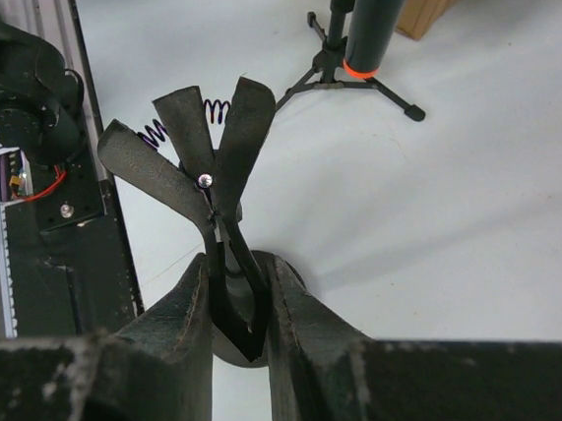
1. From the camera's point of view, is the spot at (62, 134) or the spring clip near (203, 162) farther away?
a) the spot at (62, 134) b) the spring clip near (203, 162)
a
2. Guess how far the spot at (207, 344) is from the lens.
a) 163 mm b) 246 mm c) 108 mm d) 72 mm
d
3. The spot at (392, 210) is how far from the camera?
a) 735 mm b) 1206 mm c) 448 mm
c
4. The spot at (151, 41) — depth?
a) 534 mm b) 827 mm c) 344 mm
a
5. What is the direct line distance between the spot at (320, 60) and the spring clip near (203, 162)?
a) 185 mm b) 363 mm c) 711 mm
b
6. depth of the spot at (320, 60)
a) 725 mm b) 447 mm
b
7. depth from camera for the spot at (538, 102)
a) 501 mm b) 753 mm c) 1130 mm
a
